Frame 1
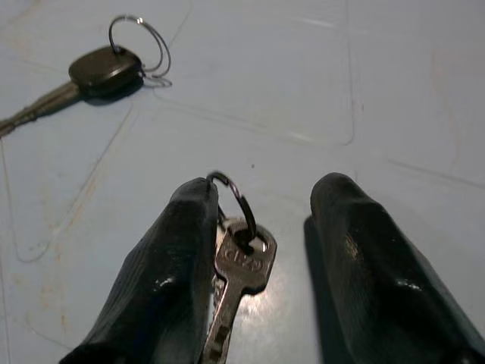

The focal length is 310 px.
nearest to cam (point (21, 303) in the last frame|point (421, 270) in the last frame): point (421, 270) in the last frame
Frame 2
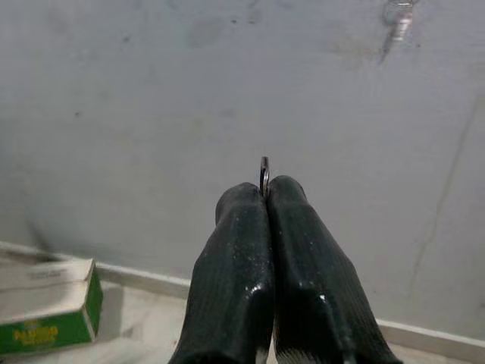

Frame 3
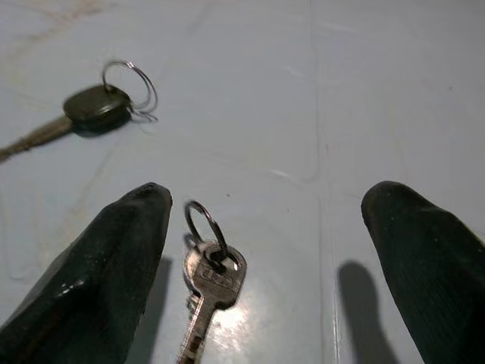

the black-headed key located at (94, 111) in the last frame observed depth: 163mm
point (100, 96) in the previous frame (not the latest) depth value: 789mm
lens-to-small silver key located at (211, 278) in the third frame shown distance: 114mm
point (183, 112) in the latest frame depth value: 185mm
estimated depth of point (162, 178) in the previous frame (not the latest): 815mm
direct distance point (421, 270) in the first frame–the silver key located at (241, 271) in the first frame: 51mm
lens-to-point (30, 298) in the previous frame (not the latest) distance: 848mm
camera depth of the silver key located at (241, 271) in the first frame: 96mm
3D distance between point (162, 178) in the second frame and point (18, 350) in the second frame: 646mm
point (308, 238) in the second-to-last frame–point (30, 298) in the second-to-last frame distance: 1040mm
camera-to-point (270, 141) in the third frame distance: 175mm
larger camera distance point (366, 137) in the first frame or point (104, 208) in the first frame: point (366, 137) in the first frame
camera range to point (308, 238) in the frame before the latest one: 64mm
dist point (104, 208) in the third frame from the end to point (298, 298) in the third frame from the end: 75mm
